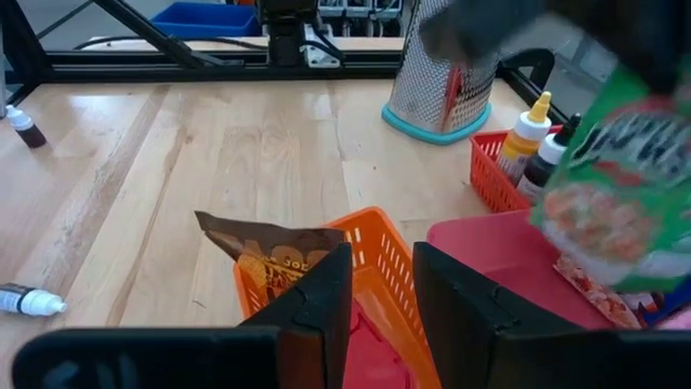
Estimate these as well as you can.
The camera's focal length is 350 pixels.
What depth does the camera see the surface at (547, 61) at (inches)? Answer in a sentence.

The surface at (547, 61) has a depth from the camera of 23.0 inches.

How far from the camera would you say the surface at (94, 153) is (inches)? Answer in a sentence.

Along the camera's viewing axis, the surface at (94, 153) is 15.7 inches out.

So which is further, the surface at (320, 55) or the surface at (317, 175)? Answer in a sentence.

Of the pair the surface at (320, 55) and the surface at (317, 175), the one farther out is the surface at (320, 55).

